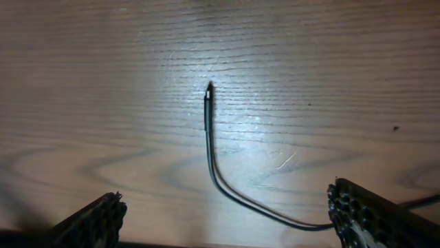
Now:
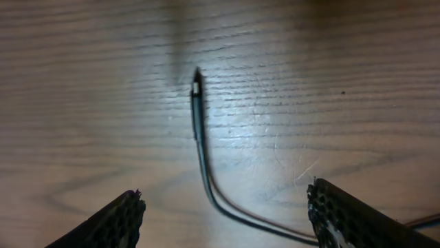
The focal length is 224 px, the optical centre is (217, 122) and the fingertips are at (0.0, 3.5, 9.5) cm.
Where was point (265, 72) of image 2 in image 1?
[256, 87]
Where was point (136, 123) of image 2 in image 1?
[163, 116]
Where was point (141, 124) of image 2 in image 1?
[166, 117]
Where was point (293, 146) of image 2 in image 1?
[276, 141]
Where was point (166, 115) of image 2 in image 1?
[186, 112]
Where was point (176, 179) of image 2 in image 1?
[188, 161]
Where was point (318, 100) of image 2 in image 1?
[293, 108]
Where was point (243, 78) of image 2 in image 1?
[240, 90]
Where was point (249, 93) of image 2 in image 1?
[244, 100]
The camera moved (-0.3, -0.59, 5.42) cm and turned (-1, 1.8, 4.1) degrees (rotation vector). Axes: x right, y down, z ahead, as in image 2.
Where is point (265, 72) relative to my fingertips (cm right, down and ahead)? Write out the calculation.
In image 1: (256, 87)
Lens distortion: small
Without the rotation = (256, 87) rotated by (1, -1.8, -4.1) degrees = (246, 81)
Shift in x = 246 - 265 = -19 px
Pixels from centre = 246 - 217 = 29 px
Depth = (focal length * move right - pixels from centre * move ahead) / shift = (224 * (-0.3) - 29 * 5.42) / (-19) = (-67.2 - 157.18) / (-19) = -224.38 / (-19) = 11.8 cm
Right of the camera = (x - centre x) * depth / focal length = (265 - 217) * 11.8 / 224 = 2.5 cm
Down from the camera = (y - centre y) * depth / focal length = (72 - 122) * 11.8 / 224 = -2.6 cm
Offset = (right, down, depth) - fingertips = (2.5, -2.6, 11.8) - (0.0, 3.5, 9.5) = (2.5, -6.1, 2.3) cm
Between the fingers? no
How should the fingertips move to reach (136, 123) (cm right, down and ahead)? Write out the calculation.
In image 1: (163, 116)
Lens distortion: small
Without the rotation = (163, 116) rotated by (1, -1.8, -4.1) degrees = (155, 116)
Shift in x = 155 - 136 = 19 px
Pixels from centre = 155 - 217 = -62 px
Depth = (focal length * move right - pixels from centre * move ahead) / shift = (224 * (-0.3) - (-62) * 5.42) / 19 = (-67.2 - (-336.04)) / 19 = 268.84 / 19 = 14.1 cm
Right of the camera = (x - centre x) * depth / focal length = (136 - 217) * 14.1 / 224 = -5.1 cm
Down from the camera = (y - centre y) * depth / focal length = (123 - 122) * 14.1 / 224 = 0.1 cm
Offset = (right, down, depth) - fingertips = (-5.1, 0.1, 14.1) - (0.0, 3.5, 9.5) = (-5.1, -3.4, 4.6) cm
Between the fingers? no
